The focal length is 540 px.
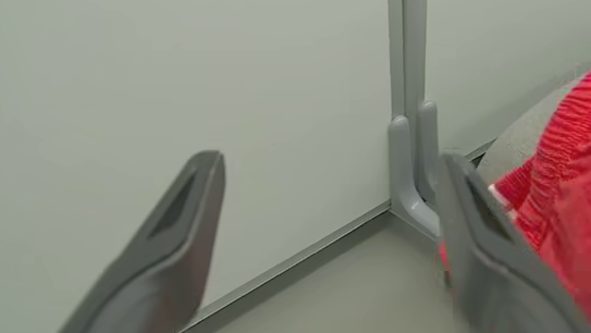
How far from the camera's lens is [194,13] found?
0.58 meters

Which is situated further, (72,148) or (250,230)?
(250,230)

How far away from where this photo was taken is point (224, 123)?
26.00 inches

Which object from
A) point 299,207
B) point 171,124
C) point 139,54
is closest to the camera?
point 139,54

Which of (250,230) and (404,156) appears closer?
(250,230)

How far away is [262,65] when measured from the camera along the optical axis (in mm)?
659

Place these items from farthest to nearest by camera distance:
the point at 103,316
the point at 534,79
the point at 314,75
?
the point at 534,79 > the point at 314,75 > the point at 103,316

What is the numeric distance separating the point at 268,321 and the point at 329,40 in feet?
1.43

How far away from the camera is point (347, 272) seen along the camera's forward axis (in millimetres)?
892

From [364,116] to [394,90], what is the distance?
71 mm

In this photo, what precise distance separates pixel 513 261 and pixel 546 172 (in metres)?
0.14

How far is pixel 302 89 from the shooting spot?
711mm

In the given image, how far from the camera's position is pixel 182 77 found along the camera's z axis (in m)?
0.60

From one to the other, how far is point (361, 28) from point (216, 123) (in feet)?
0.81

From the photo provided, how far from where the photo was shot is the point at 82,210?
0.60m

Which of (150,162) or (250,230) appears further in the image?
(250,230)

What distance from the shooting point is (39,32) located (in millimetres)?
496

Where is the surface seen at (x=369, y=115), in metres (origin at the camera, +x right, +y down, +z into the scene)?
(0.114, -0.079, 0.805)

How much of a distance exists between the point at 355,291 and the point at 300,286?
0.09 meters

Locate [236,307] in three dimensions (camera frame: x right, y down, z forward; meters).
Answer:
(-0.093, 0.224, 0.860)

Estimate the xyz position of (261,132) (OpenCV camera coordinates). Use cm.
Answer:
(-4.4, -4.7, 70.1)

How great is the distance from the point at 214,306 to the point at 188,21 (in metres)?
0.41

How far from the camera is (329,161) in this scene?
797 millimetres
